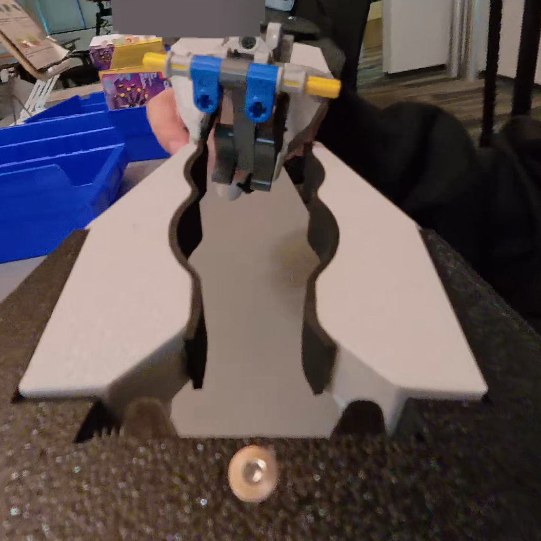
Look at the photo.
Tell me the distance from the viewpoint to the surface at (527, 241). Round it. 12 inches.
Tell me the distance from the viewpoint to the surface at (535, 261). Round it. 12 inches.
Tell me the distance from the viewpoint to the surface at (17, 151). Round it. 22 inches.
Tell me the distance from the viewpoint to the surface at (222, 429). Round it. 10 inches.
